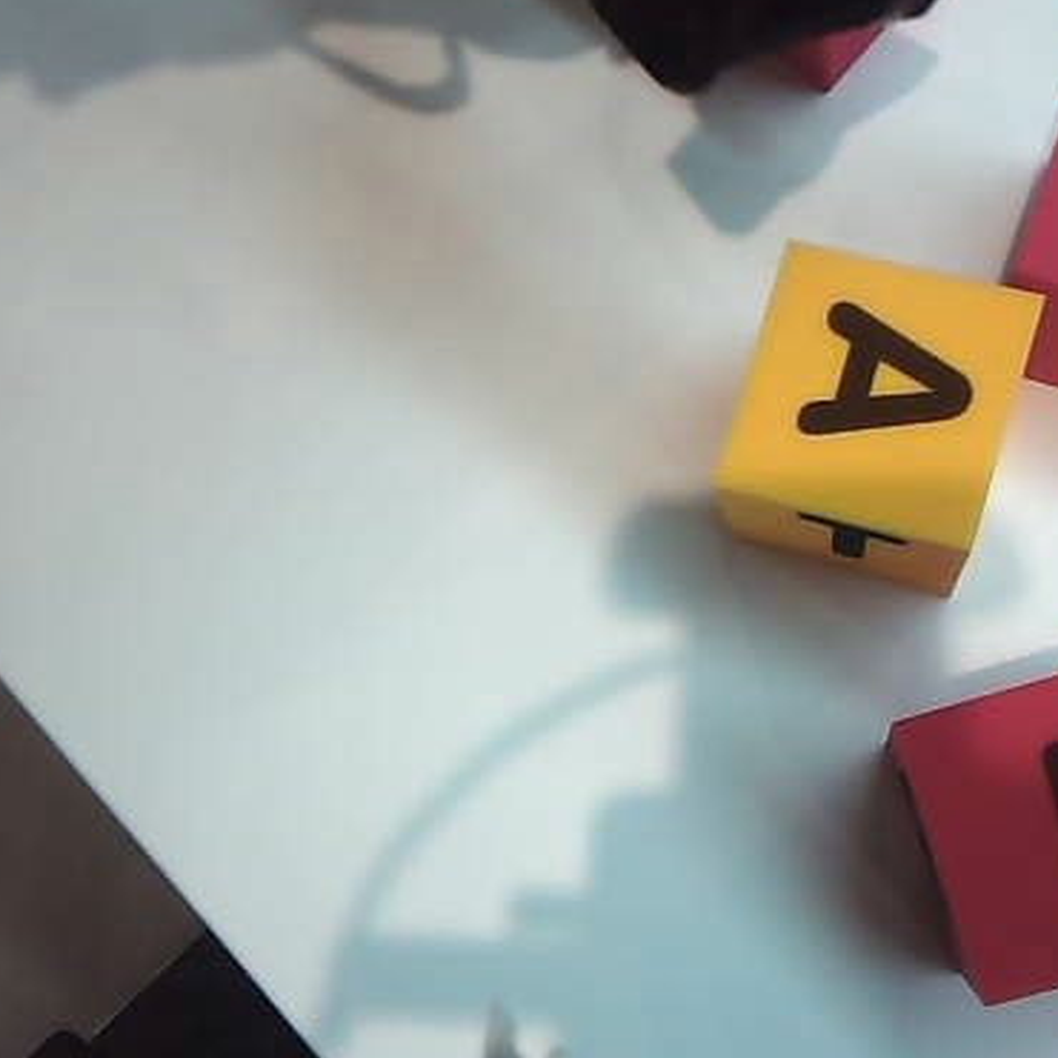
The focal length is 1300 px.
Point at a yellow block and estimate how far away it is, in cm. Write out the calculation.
Location: (873, 416)
Endpoints: (751, 375), (998, 447)
Size in pixels = √((998 - 751)² + (447 - 375)²) = 257 px
True size ≈ 4.7 cm
Depth = focal length · true size / size in pixels = 1300 · 4.7 / 257 = 23.8 cm
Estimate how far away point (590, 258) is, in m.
0.309
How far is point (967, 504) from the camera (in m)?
0.236
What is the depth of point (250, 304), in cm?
32.0
